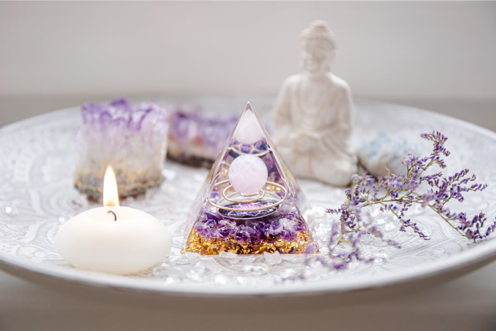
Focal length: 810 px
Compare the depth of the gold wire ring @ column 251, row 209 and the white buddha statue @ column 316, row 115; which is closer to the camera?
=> the gold wire ring
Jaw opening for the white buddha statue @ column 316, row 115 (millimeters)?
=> 40 mm
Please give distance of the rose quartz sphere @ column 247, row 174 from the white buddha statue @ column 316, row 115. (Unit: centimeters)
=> 10.9 cm
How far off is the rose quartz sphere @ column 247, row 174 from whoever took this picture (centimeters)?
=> 32.5 cm
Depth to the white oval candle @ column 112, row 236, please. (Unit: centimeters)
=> 30.2 cm
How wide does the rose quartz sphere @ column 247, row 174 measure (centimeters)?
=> 1.6 cm
